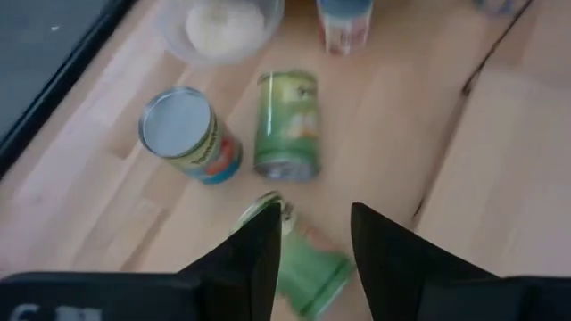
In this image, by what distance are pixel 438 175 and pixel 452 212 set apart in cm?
3.5

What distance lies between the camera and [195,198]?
32.9 cm

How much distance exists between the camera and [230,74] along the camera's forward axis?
1.228 ft

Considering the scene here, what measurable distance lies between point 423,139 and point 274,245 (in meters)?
0.282

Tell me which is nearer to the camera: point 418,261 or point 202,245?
point 418,261

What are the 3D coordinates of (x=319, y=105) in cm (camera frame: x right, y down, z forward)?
(3.8, -6.9, 34.4)

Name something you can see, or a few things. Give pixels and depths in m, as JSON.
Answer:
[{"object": "toppled green can", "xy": [303, 262], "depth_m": 0.230}]

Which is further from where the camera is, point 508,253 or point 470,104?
point 470,104

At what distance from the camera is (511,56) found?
0.330 meters

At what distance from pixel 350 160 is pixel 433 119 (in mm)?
104

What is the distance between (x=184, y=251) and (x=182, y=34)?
282 mm

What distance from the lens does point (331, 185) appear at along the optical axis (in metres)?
0.313

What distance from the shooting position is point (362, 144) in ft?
1.059

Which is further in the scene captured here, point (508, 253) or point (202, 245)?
point (202, 245)

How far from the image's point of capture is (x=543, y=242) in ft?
0.754

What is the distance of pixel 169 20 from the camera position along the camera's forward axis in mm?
376

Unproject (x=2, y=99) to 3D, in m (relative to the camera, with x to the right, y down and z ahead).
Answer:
(-0.398, -0.090, 0.399)

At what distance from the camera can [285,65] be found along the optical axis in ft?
1.204
